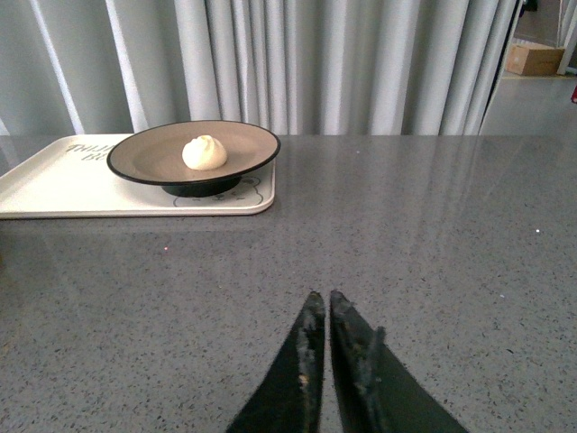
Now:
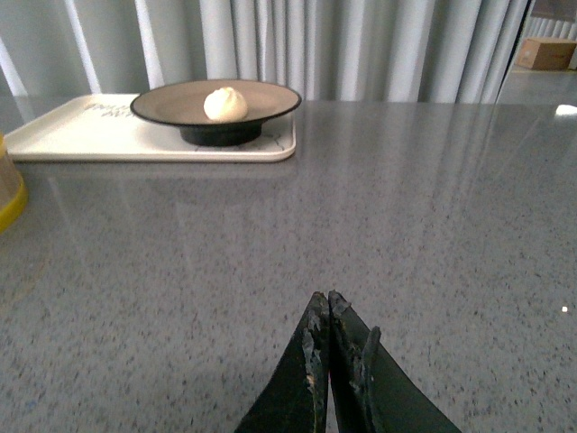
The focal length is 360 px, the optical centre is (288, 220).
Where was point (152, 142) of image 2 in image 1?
[130, 194]
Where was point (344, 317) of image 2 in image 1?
on the gripper
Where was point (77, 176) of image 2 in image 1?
[52, 237]
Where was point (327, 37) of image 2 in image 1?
[309, 72]
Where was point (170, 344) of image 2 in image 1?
out of view
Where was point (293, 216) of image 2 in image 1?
[267, 283]
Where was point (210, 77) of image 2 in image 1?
[192, 115]
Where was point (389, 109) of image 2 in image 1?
[372, 144]
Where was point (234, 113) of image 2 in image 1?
[213, 161]
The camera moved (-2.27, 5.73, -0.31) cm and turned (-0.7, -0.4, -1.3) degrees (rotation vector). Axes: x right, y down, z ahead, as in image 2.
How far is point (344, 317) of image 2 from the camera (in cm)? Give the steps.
Same point in image 1: it moves with the camera, so can't triangulate
Depth by eye: about 8.5 cm
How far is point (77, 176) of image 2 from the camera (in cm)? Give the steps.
Same point in image 1: (52, 237)
Lens distortion: small
Without the rotation = (52, 237) rotated by (0.7, 0.4, 1.3) degrees = (55, 227)
Disparity in y = 227 - 176 = 51 px
Pixels from centre = 227 - 220 = 7 px
Depth = (focal length * move down - pixels from centre * move ahead) / disparity = (360 * 5.73 - 7 * (-0.31)) / 51 = (2062.8 - (-2.17)) / 51 = 2064.97 / 51 = 40.5 cm
